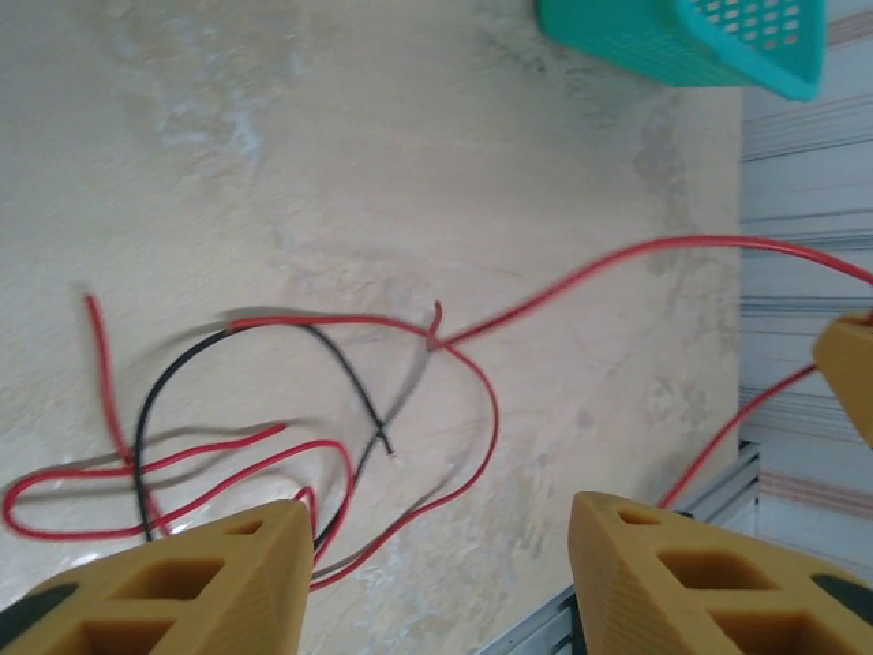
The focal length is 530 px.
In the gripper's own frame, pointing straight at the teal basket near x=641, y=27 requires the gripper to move up.
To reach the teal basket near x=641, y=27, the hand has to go right.
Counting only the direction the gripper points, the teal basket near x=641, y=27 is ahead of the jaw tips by 0.263 meters.
